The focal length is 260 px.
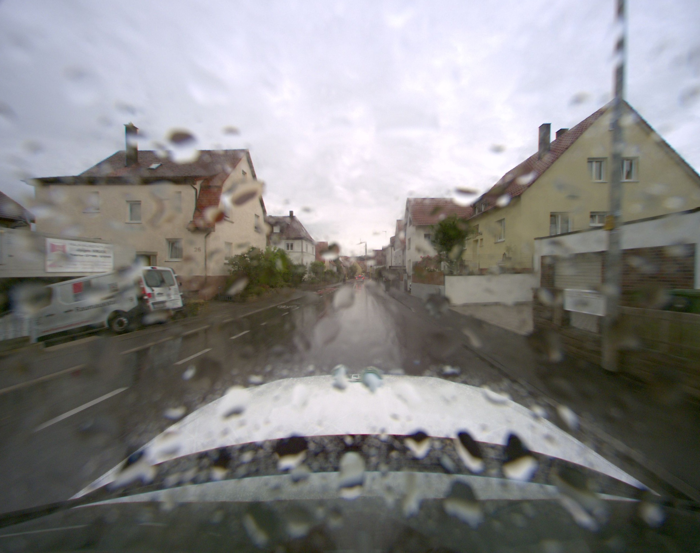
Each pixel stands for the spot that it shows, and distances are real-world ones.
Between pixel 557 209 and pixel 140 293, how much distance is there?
18412 mm

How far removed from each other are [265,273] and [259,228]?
7.42 m

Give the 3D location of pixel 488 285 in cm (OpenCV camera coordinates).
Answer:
(602, 49, 1185)

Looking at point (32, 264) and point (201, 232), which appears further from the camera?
point (201, 232)

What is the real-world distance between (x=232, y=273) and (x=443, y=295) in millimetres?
12512

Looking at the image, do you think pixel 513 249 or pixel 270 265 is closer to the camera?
pixel 513 249

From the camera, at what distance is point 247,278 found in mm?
16852

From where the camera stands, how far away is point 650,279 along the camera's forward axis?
7252 millimetres

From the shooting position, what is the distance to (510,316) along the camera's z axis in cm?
888

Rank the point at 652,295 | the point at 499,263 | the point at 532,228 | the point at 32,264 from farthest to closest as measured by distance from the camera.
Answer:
1. the point at 499,263
2. the point at 532,228
3. the point at 32,264
4. the point at 652,295

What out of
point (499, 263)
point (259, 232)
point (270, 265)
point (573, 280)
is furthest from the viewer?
point (259, 232)

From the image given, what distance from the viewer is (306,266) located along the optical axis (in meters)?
37.5

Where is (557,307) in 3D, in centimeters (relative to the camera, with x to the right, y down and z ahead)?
(393, 62, 509)

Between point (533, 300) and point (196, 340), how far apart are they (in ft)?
53.5

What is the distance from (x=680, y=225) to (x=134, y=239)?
2287 centimetres

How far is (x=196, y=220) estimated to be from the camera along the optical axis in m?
15.3

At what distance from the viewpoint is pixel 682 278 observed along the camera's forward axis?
651 cm

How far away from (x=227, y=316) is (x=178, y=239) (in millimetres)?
8224

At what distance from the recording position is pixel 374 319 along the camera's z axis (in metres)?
9.33

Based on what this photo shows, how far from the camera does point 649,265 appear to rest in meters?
7.24

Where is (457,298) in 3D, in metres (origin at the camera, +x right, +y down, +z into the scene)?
(4.67, 1.06, 11.91)

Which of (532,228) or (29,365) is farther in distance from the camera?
(532,228)

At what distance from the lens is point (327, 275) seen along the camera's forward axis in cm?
5182
